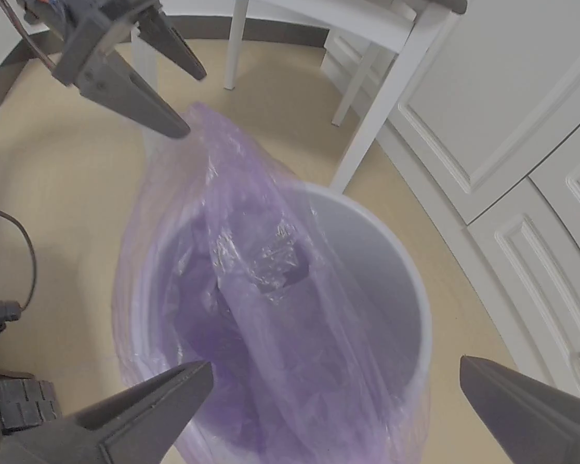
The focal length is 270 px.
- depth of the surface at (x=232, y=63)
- 0.655 m.
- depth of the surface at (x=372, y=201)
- 0.608 m.
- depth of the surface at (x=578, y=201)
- 0.284 m.
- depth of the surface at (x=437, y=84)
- 0.498 m.
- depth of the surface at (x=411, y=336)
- 0.203 m.
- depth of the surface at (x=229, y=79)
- 0.697 m.
